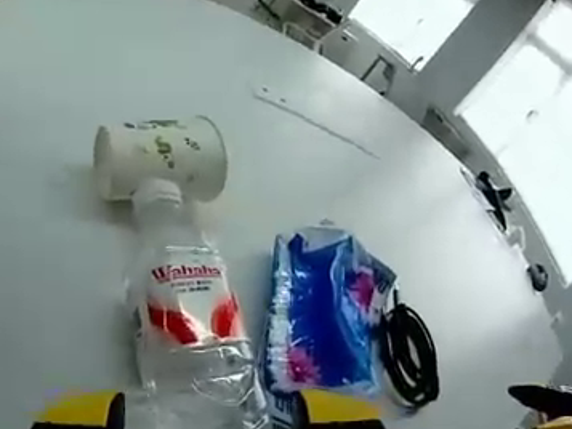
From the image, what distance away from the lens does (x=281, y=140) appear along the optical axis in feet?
1.447

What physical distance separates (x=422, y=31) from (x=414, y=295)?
387.9 centimetres

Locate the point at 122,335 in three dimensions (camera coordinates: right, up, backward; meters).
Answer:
(-0.091, -0.069, -0.167)

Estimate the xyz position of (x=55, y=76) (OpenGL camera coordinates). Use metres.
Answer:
(-0.227, 0.153, -0.270)

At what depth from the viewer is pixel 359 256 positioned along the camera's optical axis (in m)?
0.293

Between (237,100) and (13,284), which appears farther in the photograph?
(237,100)

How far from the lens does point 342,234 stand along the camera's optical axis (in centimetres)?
28.1

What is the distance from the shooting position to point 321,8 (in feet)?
10.620

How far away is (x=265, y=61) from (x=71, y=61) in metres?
0.430

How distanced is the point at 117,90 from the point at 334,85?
0.658 m

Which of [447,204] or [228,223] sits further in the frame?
[447,204]

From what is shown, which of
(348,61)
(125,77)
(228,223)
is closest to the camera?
(228,223)

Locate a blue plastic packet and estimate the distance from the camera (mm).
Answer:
[326, 320], 233 mm

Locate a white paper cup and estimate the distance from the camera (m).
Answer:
(161, 159), 0.205 m

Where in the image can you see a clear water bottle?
[186,344]

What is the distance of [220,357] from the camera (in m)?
0.143

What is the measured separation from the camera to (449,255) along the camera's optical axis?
1.948 ft

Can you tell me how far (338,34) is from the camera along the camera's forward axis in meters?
3.201

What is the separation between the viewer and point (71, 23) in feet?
1.177

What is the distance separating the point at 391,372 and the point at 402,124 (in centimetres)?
103.7

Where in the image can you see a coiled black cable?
(410, 351)
